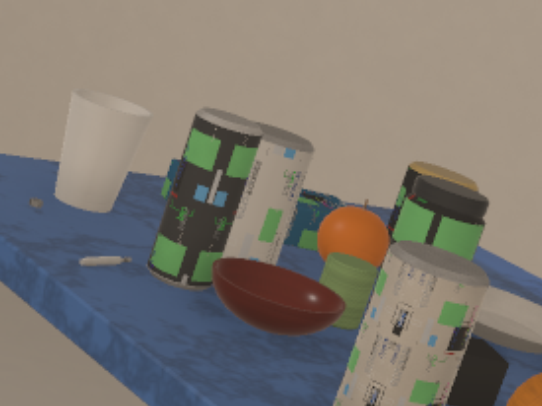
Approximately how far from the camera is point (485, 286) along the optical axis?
2.421ft

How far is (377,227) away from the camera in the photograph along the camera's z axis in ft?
3.716

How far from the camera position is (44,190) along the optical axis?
1.105 meters

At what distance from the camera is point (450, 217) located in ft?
3.244

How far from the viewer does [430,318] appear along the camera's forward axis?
72.6 cm

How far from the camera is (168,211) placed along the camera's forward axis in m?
0.947

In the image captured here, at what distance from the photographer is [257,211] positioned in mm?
1010

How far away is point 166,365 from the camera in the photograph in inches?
30.86
